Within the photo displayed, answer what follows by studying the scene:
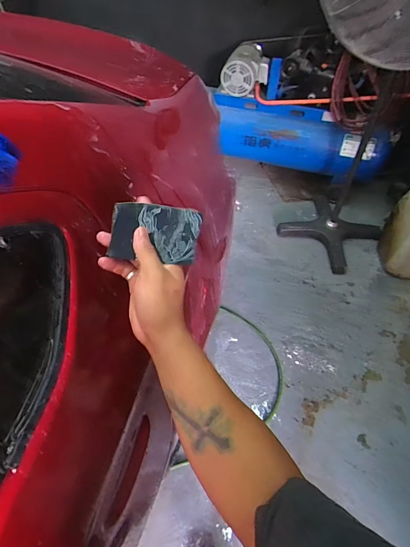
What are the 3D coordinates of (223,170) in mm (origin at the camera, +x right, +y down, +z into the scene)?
(53, -297, 974)

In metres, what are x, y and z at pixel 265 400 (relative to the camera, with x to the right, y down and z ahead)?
(0.265, 0.556, 1.479)

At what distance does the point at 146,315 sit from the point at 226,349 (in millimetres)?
1299

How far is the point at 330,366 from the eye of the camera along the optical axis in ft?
5.24

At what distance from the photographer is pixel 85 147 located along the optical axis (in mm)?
503

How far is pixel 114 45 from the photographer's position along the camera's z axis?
5.486 feet

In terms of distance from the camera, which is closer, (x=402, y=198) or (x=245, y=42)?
(x=402, y=198)

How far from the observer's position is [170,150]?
727 millimetres

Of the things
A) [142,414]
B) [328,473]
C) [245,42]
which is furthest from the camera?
[245,42]

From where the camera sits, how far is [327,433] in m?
1.43

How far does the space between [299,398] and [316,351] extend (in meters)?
0.25

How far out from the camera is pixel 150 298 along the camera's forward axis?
36.3cm

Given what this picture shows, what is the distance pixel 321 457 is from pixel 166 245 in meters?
1.36

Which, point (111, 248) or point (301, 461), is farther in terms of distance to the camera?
point (301, 461)

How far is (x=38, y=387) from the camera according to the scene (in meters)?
0.42

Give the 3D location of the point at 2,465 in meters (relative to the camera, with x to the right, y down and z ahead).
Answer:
(-0.226, 0.214, 0.378)

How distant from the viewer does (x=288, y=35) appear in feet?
7.22

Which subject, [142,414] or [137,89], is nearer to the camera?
[142,414]

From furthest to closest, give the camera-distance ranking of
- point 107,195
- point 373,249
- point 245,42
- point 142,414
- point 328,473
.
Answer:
point 245,42, point 373,249, point 328,473, point 142,414, point 107,195

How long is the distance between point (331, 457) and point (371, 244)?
1.35 meters

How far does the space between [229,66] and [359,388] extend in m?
1.94

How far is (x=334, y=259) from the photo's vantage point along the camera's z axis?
2076mm

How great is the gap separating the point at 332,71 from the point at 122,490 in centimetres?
227.2
